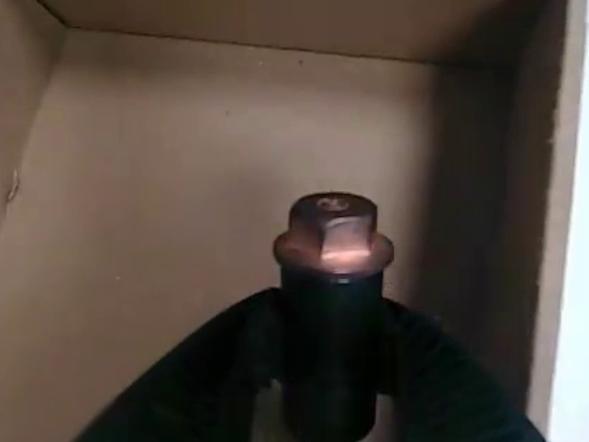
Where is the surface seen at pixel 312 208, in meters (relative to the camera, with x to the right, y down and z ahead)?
(0.004, -0.002, 0.123)

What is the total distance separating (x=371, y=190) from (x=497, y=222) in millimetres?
36

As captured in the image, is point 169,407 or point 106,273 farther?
point 106,273

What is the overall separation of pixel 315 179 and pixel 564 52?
0.250ft

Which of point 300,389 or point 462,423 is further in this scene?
point 300,389

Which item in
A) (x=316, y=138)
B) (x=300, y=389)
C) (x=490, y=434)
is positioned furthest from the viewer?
(x=316, y=138)

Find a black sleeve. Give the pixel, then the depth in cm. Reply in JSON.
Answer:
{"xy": [330, 371], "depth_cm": 12.5}

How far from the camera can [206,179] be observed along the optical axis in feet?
0.612

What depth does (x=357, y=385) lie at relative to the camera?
127mm

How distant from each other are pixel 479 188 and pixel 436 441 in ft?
0.305

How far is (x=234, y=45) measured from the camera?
0.196 metres

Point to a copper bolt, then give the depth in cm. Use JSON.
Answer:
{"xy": [333, 237], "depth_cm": 11.8}

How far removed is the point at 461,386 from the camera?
0.338 ft

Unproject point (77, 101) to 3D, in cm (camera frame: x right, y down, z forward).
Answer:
(-6.7, -3.7, 20.4)

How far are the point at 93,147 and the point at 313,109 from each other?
6.8cm

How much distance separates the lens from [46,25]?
20.5cm

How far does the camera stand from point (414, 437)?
0.297 feet

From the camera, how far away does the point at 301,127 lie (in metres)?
0.185

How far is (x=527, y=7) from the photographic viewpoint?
149 millimetres
